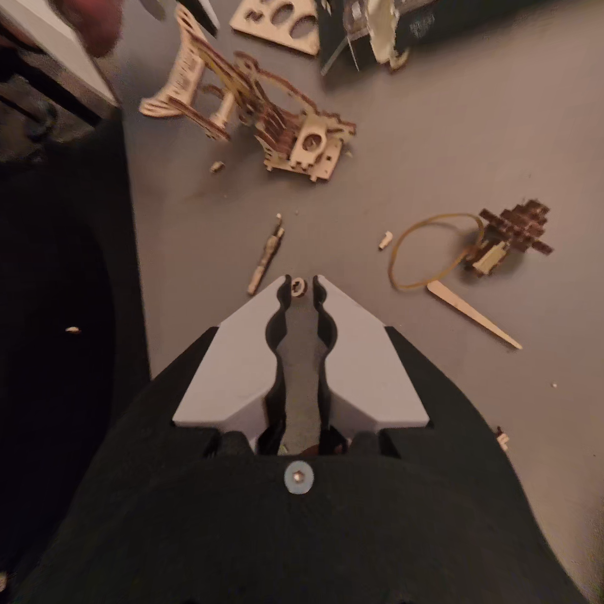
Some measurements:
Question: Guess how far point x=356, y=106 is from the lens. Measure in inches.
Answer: 6.8 in

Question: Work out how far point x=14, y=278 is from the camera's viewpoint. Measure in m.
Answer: 0.174 m

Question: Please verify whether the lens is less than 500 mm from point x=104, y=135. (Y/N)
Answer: Y

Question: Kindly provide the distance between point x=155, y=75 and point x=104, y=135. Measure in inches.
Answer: 3.1 in

